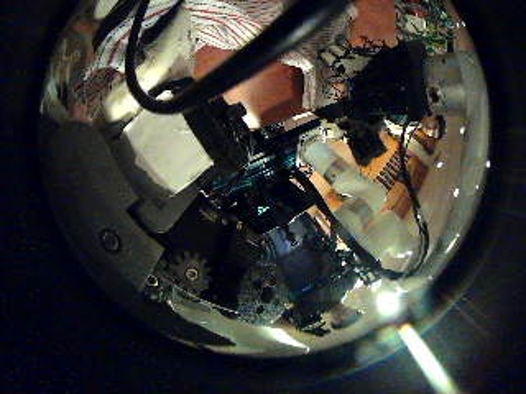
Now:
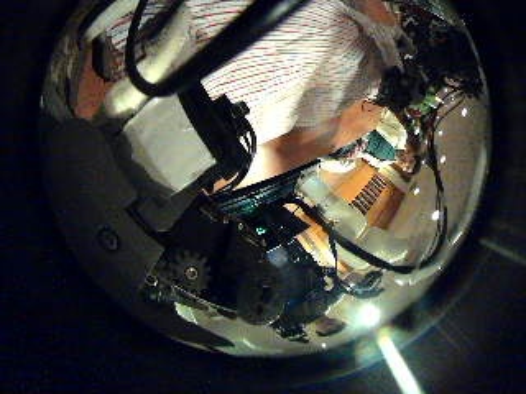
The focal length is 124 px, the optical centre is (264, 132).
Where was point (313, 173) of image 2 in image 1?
[314, 138]
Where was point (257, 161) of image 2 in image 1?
hidden
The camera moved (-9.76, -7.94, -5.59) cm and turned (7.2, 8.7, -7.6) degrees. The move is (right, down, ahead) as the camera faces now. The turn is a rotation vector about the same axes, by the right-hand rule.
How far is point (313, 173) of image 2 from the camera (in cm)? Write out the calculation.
In image 1: (314, 138)
Lens distortion: small
Corrected for the turn = (314, 138) rotated by (-7.2, -8.7, 7.6) degrees = (292, 158)
Shift in x = 292 - 313 = -21 px
Pixels from centre = 292 - 264 = 28 px
Depth = (focal length * move right - pixels from centre * move ahead) / shift = (124 * (-9.76) - 28 * (-5.59)) / (-21) = (-1210.24 - (-156.52)) / (-21) = -1053.72 / (-21) = 50.2 cm
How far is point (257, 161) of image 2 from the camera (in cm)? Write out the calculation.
In image 1: hidden, so can't triangulate
Depth by eye ~ 23.5 cm
